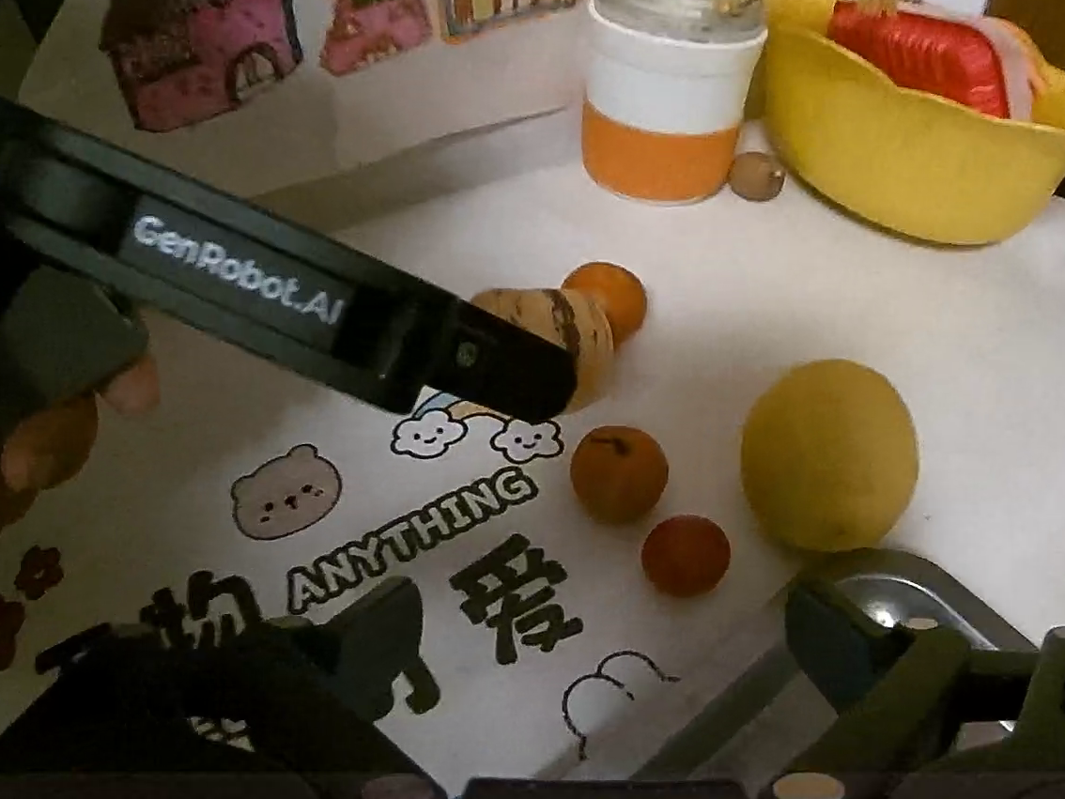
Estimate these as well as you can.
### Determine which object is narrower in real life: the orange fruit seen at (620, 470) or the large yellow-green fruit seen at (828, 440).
the orange fruit

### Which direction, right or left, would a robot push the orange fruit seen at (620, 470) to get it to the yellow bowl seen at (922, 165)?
right

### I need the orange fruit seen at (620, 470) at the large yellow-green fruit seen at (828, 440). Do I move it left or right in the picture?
right

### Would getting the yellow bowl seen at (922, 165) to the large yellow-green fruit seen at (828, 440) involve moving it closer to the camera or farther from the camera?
closer

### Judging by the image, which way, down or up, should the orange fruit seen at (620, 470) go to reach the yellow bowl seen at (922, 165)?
up

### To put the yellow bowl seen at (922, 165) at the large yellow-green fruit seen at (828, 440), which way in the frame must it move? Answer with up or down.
down

